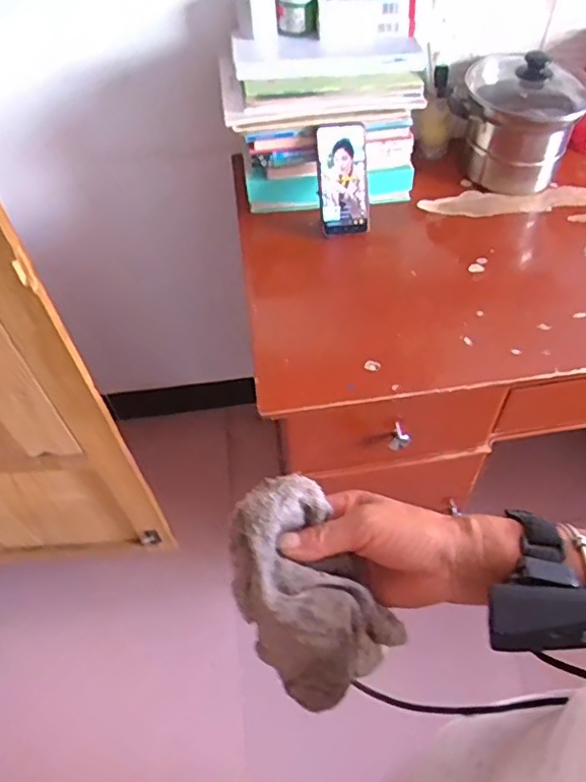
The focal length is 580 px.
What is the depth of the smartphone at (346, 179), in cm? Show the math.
Edges: (339, 124), (346, 233)
Physical size across the line of sight ≈ 17.2 cm
Apparent size = √((346 − 339)² + (233 − 124)²) = 109 px
Depth = focal length × physical size / apparent size = 580 × 17.2 / 109 = 91.5 cm
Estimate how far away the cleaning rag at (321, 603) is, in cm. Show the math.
Edges: (249, 491), (361, 677)
Physical size across the line of sight ≈ 14.0 cm
Apparent size = √((361 − 249)² + (677 − 491)²) = 217 px
Depth = focal length × physical size / apparent size = 580 × 14.0 / 217 = 37.4 cm
